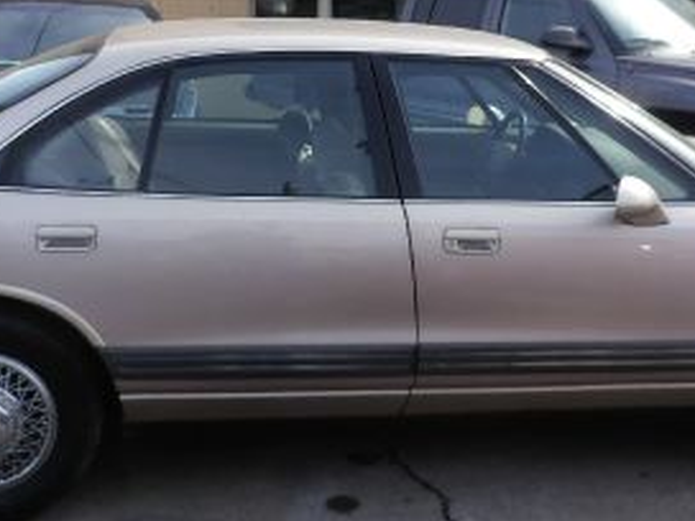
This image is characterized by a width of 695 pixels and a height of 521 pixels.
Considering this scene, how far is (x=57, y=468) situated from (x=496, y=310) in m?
1.42

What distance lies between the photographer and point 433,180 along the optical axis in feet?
12.5

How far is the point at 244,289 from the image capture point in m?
3.68

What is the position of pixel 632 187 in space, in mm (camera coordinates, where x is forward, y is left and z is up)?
(3713, -872, 224)

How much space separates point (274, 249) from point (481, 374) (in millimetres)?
766

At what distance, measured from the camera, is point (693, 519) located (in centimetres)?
389

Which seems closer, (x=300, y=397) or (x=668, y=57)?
(x=300, y=397)

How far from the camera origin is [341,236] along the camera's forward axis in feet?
12.1

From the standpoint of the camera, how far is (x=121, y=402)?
3.80 metres

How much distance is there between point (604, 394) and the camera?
3.96 metres

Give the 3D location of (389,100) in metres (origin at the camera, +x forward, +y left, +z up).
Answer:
(3.87, -0.13, 0.51)

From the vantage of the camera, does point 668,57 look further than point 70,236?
Yes

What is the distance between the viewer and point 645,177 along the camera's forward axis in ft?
12.8

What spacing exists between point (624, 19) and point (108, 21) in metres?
3.58

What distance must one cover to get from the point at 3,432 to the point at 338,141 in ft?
4.38

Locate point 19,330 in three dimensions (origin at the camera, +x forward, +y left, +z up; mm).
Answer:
(3629, 964, -203)

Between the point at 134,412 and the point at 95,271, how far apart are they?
49 cm

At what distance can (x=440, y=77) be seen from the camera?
3.95 metres

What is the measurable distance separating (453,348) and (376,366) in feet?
0.80

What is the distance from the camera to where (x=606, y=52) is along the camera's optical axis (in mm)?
7731
